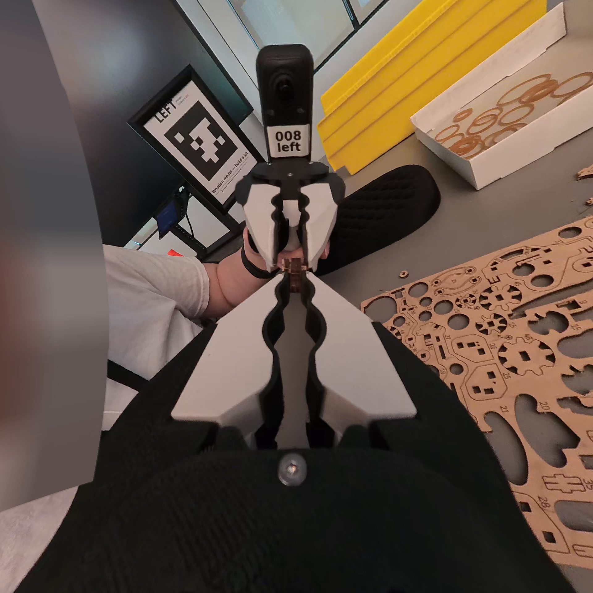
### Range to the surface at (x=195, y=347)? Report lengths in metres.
Depth: 0.085m.

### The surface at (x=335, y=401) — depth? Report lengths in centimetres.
Looks like 6.8cm.

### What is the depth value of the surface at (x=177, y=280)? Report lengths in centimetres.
It's 42.0cm away.

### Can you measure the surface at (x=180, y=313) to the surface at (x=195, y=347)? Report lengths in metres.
Somewhere around 0.348m.

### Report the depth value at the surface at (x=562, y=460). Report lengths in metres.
Maybe 0.112m.

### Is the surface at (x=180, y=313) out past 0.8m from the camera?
Nope

